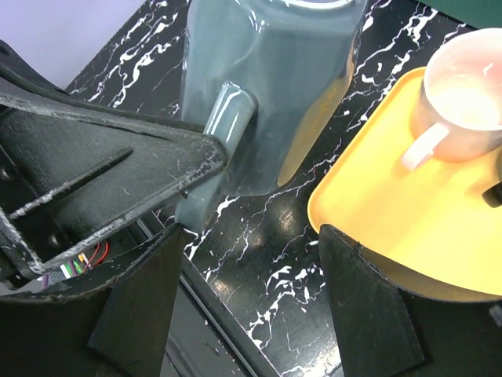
Q1. Split the photo with one vertical cut so the handle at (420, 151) and the grey-blue mug land in different parts: is the handle in the left or right part?
A1. right

Q2. If the camera image were mistakenly flipped horizontally, would the handle appear to the right or left of the gripper?
A2. left

Q3. If the grey-blue mug and the handle were towed in a line straight toward the camera, would the handle be in front?
A3. no

Q4. Suppose a lens blur is added that grows stronger with distance from the camera. Which of the grey-blue mug or the handle would be less blurred?
A4. the grey-blue mug

